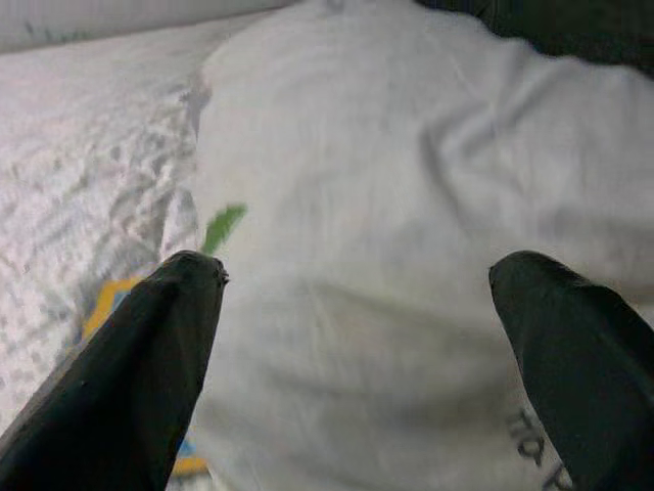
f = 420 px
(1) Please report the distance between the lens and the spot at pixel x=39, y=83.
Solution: 929 millimeters, roughly.
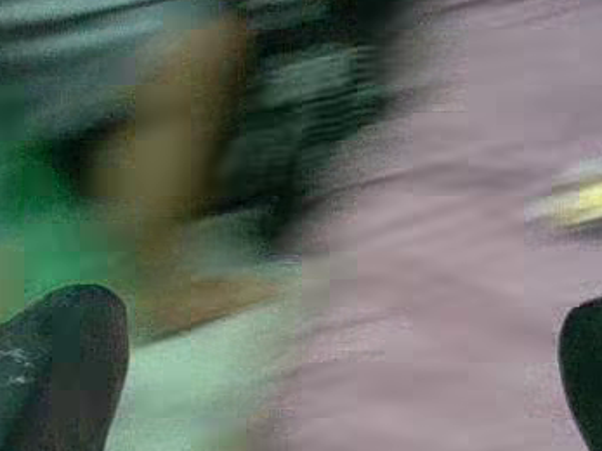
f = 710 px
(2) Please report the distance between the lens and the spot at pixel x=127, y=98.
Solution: 863 millimeters, roughly.
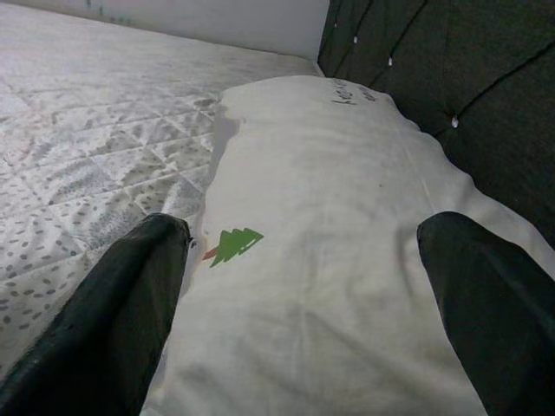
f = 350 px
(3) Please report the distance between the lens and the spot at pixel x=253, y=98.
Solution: 526 millimeters, roughly.
